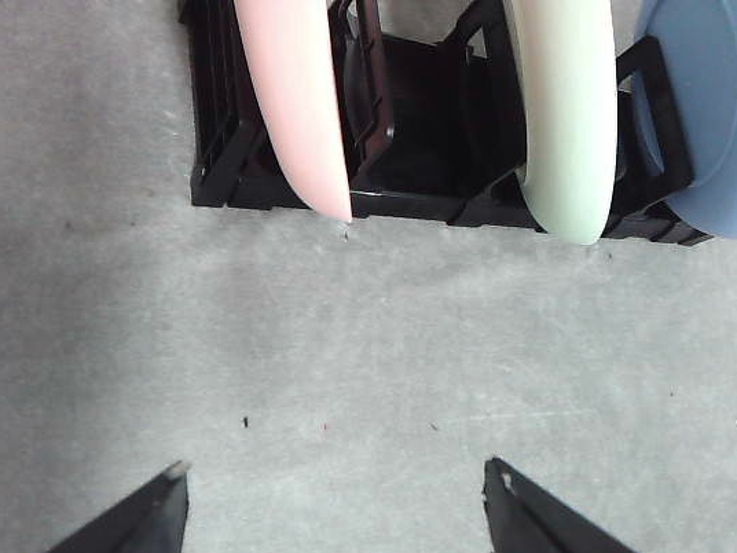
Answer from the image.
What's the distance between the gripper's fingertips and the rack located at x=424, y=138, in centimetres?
30.8
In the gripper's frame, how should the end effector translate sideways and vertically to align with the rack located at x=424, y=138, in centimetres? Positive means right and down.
5.2, -4.7
